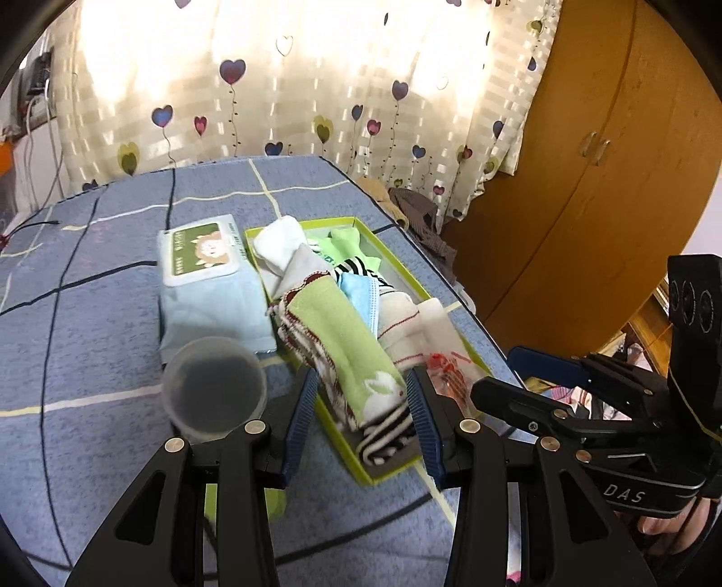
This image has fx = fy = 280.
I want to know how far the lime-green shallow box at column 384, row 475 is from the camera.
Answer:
15.9 cm
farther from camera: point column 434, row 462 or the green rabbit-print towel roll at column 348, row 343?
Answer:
the green rabbit-print towel roll at column 348, row 343
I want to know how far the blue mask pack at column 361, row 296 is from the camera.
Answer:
21.7 cm
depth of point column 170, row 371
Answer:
14.3 cm
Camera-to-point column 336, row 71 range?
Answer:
47.6 cm
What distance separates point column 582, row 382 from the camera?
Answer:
12.9 cm
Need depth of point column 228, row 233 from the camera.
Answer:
23.2 cm
